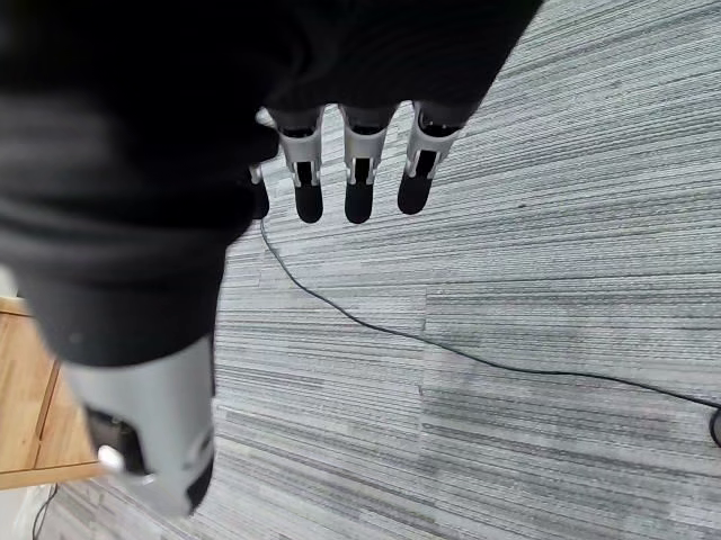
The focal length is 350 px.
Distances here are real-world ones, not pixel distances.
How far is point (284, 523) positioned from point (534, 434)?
54.3 centimetres

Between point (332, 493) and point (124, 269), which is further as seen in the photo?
point (332, 493)

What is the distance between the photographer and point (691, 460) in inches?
16.75

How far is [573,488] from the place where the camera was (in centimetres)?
48.7

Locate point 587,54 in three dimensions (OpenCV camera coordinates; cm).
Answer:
(39.6, -39.9, 59.4)

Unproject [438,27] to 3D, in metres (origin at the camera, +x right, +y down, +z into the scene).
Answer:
(0.016, -0.049, 0.066)

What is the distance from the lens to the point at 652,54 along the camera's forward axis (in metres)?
0.54

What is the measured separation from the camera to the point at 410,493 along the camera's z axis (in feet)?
2.00

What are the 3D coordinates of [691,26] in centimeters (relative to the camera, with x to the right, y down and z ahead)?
(51.2, -40.0, 51.9)

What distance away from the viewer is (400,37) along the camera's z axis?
0.219 feet

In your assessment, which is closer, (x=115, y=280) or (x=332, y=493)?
(x=115, y=280)

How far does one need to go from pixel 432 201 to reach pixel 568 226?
239 mm

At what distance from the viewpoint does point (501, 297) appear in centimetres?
58.6

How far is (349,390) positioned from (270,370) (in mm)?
224

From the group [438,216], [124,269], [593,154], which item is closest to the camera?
[124,269]

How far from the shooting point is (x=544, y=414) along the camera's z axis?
0.52m

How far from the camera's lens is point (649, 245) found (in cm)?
49.4

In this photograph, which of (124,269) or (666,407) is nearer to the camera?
(124,269)

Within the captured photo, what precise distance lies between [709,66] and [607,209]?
0.24m

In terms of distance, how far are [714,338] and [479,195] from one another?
38.1 centimetres

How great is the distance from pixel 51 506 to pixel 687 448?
6.609ft

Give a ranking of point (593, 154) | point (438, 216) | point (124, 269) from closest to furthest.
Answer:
point (124, 269)
point (593, 154)
point (438, 216)

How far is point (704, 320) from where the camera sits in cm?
44.6
